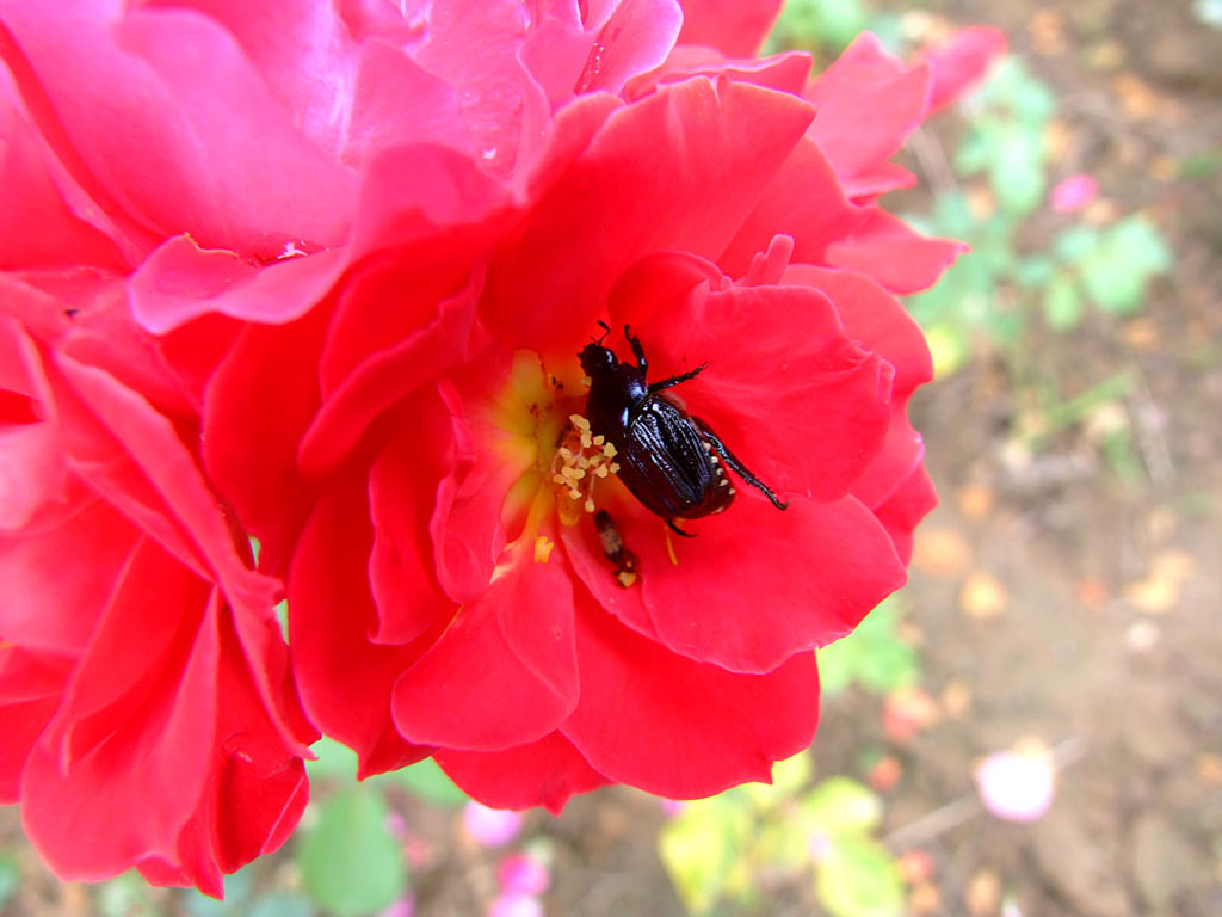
- is the black beetle located at [660, 439] further away than 90 millimeters from cam
(Y/N)
- Y
- Does pixel [25, 118] fall at a range of less than 80 millimeters from the camera? (Y/N)
- N
- dist the black beetle located at [660, 439] to pixel [25, 118]?
- approx 61 millimeters
- Looking at this photo, what's the depth of pixel [440, 405]?
- 112 millimeters or so.
- What distance separates pixel [112, 321] from the camera?
- Approximately 102 millimeters.
- How far from the camera would you say pixel [258, 183] is?
- 102 millimeters or so.
- Find the distance between pixel [258, 183] and pixel [440, 405].
- They're about 24 millimeters apart.
